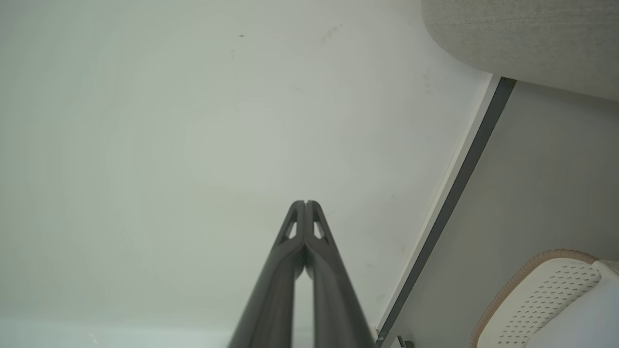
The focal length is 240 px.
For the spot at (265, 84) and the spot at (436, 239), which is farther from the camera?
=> The spot at (436, 239)
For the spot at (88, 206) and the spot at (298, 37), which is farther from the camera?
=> The spot at (88, 206)
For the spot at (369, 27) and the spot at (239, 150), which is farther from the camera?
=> The spot at (239, 150)
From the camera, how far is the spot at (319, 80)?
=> 19.0 inches
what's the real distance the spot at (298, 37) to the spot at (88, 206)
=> 26.2 inches
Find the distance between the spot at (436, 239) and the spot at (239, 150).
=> 25.4 inches
